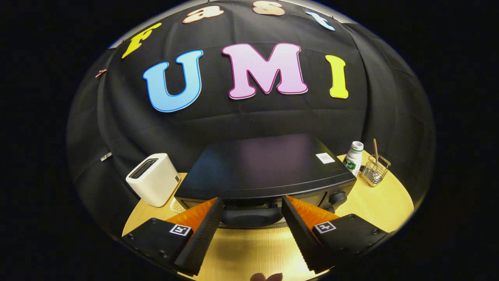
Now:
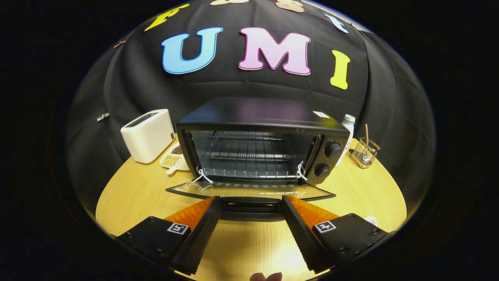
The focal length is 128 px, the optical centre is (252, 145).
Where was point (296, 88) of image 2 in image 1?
[295, 110]
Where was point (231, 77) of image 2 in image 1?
[225, 109]
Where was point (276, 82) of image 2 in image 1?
[273, 108]
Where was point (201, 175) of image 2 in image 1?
hidden
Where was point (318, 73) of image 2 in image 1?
[316, 87]
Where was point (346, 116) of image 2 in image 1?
[353, 144]
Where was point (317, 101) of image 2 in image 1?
[319, 119]
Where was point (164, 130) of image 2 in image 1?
[168, 174]
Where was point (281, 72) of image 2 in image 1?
[276, 94]
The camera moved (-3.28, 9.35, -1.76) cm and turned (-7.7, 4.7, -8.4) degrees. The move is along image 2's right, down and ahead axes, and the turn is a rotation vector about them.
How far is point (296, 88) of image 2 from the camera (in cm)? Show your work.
In image 1: (295, 110)
Lens distortion: too large to triangulate
Depth ≈ 56.5 cm
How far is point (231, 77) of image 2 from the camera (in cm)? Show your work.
In image 1: (225, 109)
Lens distortion: too large to triangulate
Depth ≈ 50.9 cm
